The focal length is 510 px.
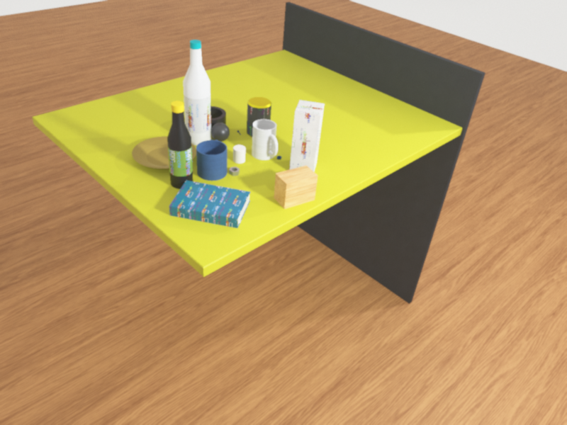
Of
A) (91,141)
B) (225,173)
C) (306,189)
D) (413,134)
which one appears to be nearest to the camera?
(306,189)

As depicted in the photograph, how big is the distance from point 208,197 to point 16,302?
1.315 m

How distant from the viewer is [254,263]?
2.426 m

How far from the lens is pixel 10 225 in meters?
2.519

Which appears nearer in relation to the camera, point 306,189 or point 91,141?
point 306,189

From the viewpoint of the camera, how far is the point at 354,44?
6.456 ft

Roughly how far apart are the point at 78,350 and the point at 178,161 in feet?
3.509

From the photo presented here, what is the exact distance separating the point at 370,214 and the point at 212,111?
0.919 metres

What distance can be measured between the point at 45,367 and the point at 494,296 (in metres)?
1.919

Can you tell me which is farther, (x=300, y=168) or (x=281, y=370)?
(x=281, y=370)

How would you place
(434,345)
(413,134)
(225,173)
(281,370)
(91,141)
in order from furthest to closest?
(434,345) > (281,370) > (413,134) > (91,141) > (225,173)

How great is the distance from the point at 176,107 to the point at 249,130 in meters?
0.396

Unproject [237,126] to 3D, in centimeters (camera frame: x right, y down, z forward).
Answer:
(-15.0, -27.8, 166.1)

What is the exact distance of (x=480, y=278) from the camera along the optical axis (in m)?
2.461

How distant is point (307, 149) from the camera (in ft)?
4.630

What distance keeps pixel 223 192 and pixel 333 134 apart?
51.1 centimetres

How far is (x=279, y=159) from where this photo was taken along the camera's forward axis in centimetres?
151.4

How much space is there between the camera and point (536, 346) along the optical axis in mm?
2148

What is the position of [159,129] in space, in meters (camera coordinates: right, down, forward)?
(-0.390, -0.261, 1.609)

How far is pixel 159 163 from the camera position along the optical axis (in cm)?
144.2

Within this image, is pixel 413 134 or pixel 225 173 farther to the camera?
pixel 413 134

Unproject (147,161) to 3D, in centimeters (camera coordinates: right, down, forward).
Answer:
(-38.4, -14.5, 144.6)

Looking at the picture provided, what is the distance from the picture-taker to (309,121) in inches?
53.54
